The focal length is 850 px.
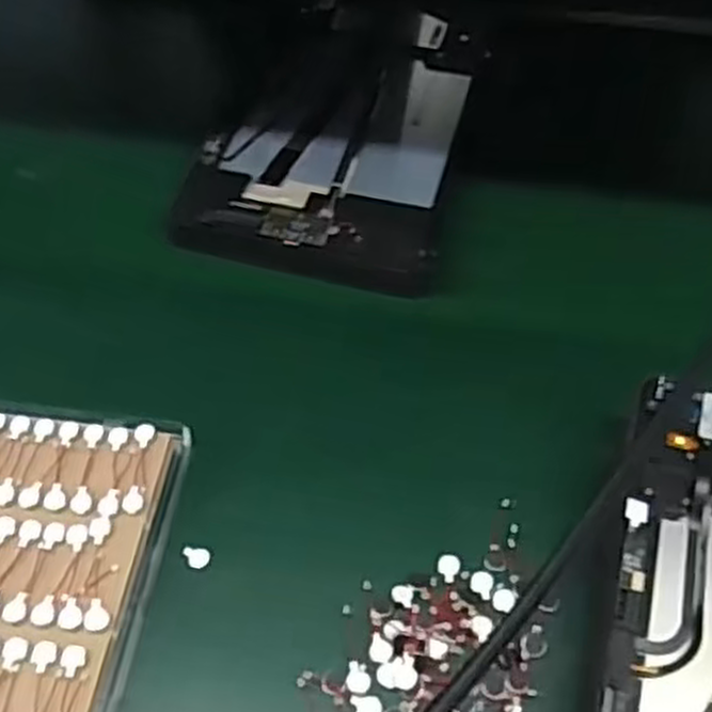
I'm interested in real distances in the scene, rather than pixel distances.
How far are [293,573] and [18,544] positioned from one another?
0.12m

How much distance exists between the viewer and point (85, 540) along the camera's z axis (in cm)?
36.8

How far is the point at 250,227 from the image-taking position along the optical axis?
0.48 metres

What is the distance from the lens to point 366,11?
1.956 ft

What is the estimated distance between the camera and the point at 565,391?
0.44 meters

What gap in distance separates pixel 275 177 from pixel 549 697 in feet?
1.04

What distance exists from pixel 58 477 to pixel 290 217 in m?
0.19

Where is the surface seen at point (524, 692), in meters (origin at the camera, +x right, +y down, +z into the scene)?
(0.068, 0.135, 0.342)

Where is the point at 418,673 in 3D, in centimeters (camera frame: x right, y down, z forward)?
(2.6, 12.9, 34.6)

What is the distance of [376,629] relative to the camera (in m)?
0.36

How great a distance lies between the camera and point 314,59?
1.890 ft

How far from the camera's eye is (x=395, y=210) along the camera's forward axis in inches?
18.87

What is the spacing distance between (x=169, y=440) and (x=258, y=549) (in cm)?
6.6

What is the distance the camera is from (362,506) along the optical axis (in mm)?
403

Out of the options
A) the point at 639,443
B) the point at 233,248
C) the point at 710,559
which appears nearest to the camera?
the point at 710,559

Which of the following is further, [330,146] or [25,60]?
[25,60]

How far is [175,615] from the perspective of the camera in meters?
0.37

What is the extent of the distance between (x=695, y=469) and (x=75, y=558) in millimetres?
261

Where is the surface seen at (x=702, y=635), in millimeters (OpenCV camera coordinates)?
(125, 101, 307)

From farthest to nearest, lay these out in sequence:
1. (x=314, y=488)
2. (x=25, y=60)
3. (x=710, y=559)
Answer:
1. (x=25, y=60)
2. (x=314, y=488)
3. (x=710, y=559)

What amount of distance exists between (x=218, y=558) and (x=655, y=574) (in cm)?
18.6

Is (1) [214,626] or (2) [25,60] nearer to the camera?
(1) [214,626]
